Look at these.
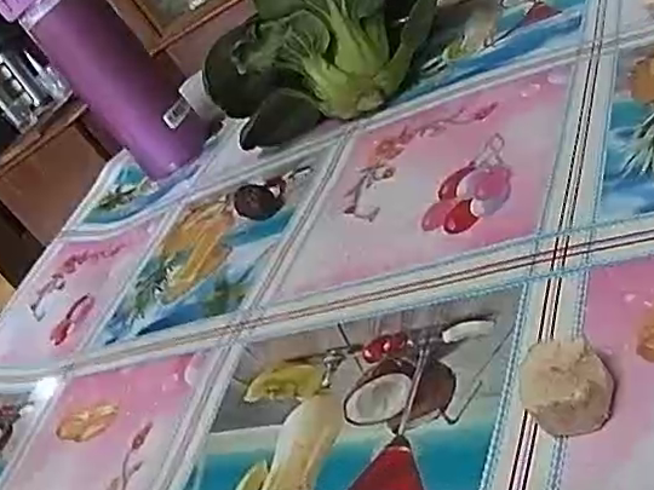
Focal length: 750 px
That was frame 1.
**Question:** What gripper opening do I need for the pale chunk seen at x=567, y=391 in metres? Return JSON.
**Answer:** {"answer_m": 0.025}

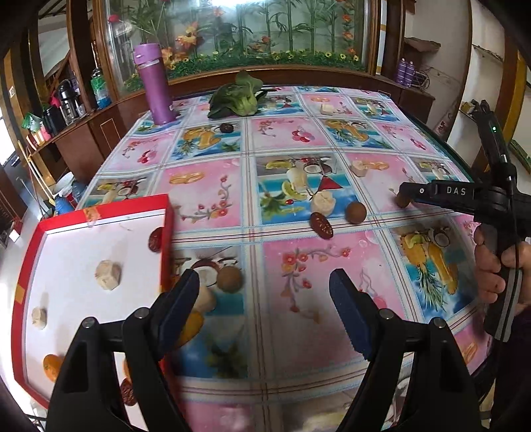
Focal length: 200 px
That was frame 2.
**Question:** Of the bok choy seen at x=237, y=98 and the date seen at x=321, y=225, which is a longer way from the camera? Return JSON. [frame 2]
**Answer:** {"answer": "bok choy"}

